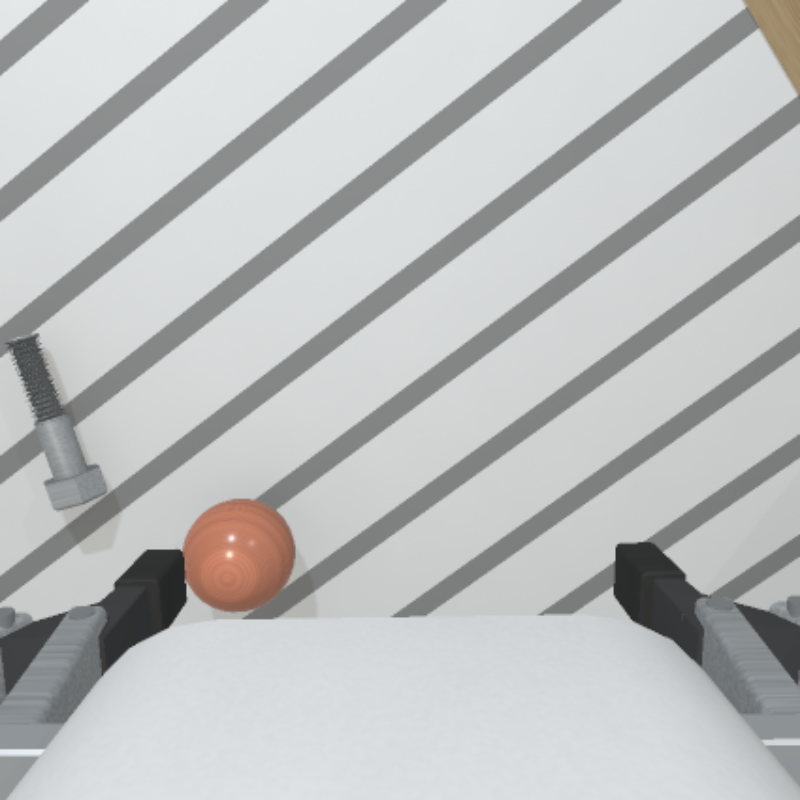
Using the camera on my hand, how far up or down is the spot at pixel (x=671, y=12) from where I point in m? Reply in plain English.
The up/down move of the end effector in its own frame that lines it up with the spot at pixel (x=671, y=12) is 0.162 m up.

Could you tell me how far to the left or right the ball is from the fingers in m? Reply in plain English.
The left-right offset of the ball with respect to the end effector is 0.053 m to the left.

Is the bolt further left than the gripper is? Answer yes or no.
Yes.

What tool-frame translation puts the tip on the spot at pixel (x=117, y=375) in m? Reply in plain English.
Getting the fingertips onto the spot at pixel (x=117, y=375) requires moving 0.104 m to the left, 0.036 m up and 0.093 m forward.

